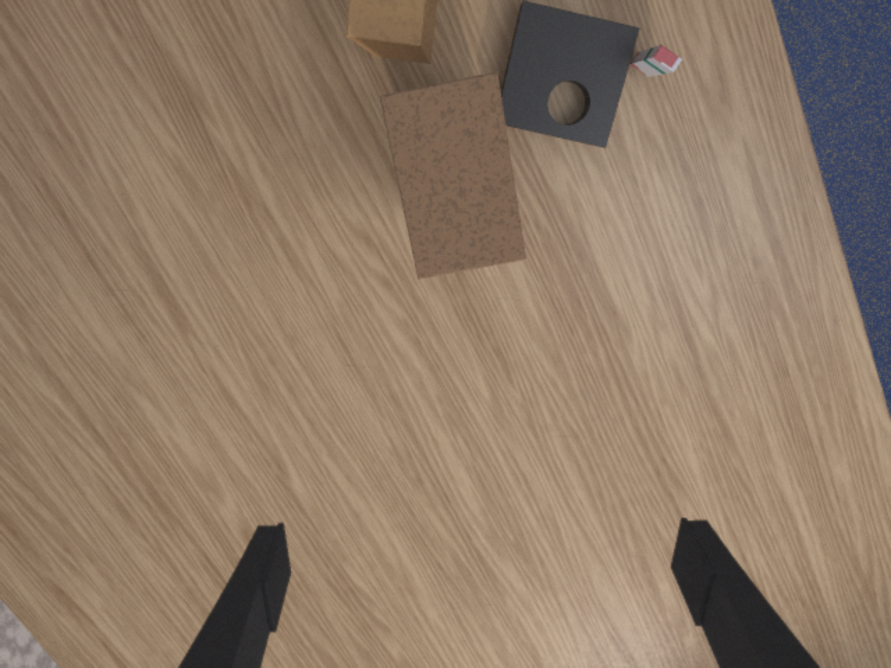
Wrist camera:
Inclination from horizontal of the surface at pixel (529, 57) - 0°
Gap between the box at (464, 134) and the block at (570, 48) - 0.007m
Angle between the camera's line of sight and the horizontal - 71°
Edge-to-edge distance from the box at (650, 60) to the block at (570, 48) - 0.005m
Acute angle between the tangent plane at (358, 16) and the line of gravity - 90°
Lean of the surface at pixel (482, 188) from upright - 90°
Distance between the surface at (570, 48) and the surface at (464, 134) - 0.246m
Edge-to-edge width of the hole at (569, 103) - 0.033m
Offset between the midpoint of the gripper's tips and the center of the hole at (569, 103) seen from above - 0.130m
